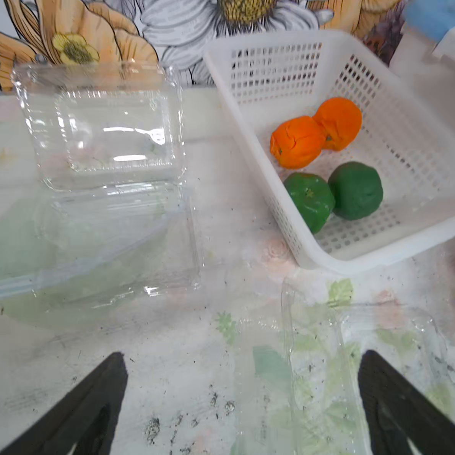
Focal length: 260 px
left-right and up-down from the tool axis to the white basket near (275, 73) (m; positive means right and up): 0.048, 0.100
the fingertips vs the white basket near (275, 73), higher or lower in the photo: lower
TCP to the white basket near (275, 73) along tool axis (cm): 41.3
